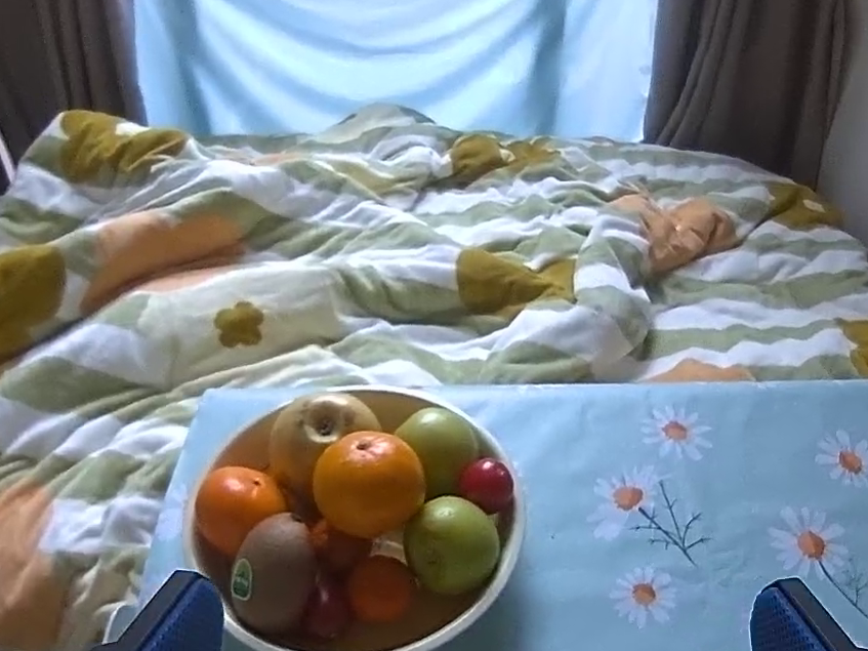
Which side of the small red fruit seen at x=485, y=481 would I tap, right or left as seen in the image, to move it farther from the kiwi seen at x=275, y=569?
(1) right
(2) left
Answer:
2
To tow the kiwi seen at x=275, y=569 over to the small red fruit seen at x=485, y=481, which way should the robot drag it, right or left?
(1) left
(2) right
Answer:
2
